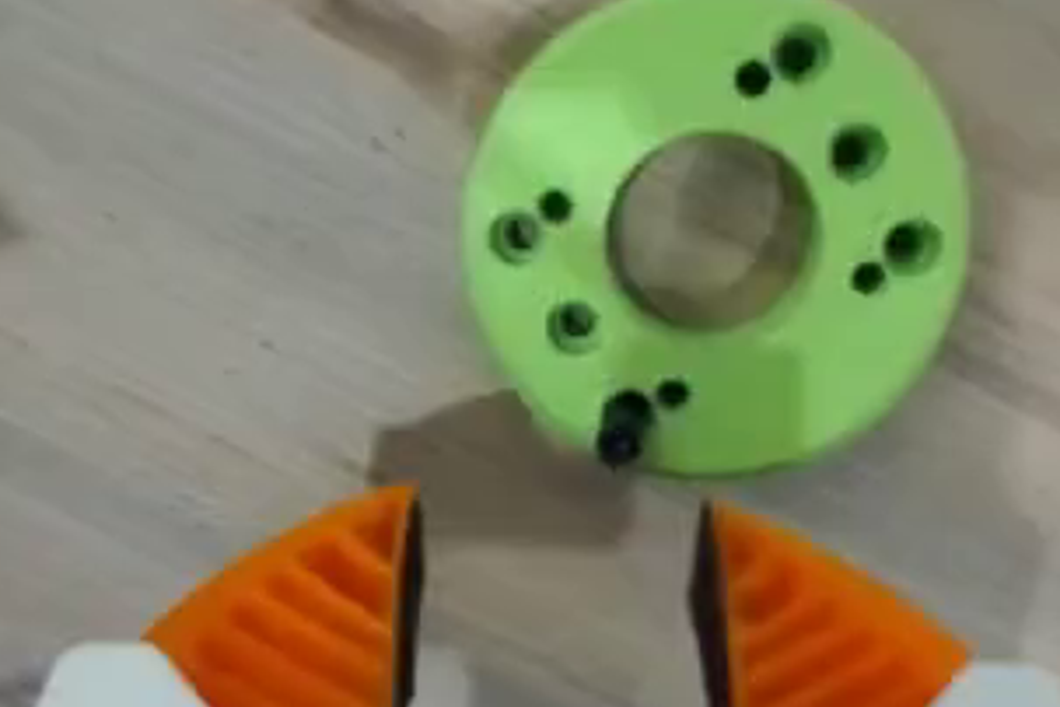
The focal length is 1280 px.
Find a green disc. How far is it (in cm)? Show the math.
Position in the image: (736, 57)
Opposite edges: (463, 225), (967, 225)
Apparent span = 967 - 463 = 504 px
Real span ≈ 8.9 cm
Depth = focal length · real span / apparent span = 1280 · 8.9 / 504 = 22.6 cm
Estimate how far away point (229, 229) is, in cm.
25.5
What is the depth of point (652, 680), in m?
0.274
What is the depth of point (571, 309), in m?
0.242
